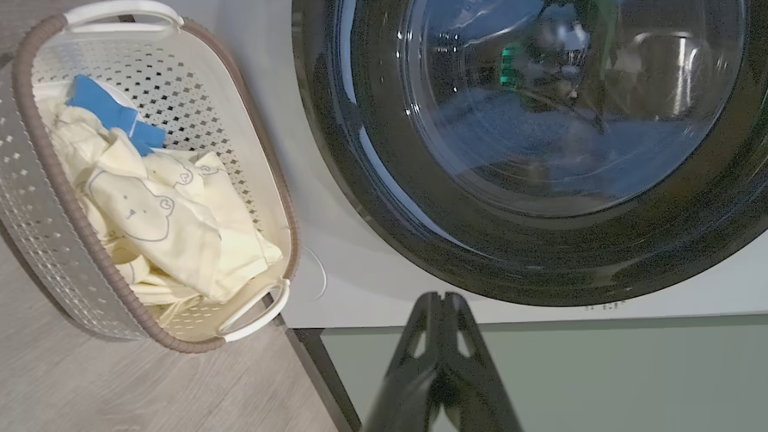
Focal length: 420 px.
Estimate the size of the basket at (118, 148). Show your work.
True size ~ 29.0 cm
Endpoints: (61, 15), (206, 350)
Size in the image = sqrt((206 - 61)**2 + (350 - 15)**2) = 365 px
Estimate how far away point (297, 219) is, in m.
0.554
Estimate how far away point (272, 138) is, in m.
0.500
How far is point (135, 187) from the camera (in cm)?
35.8
